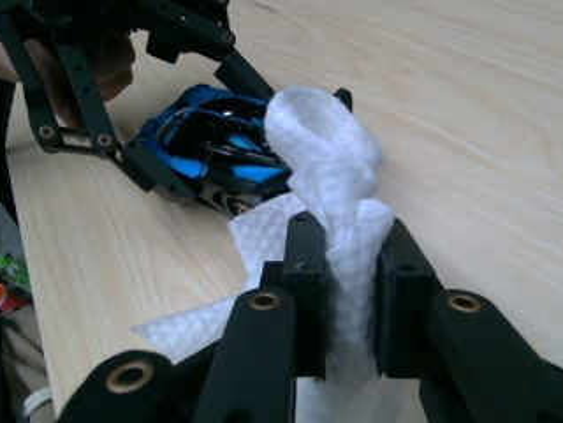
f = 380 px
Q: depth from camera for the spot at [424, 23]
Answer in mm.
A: 269mm
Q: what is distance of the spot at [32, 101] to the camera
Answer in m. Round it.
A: 0.17m
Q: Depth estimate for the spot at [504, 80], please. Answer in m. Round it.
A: 0.21m
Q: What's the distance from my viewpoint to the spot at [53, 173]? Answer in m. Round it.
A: 0.29m
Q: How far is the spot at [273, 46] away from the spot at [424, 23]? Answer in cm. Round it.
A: 12cm
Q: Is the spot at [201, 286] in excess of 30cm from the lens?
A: no
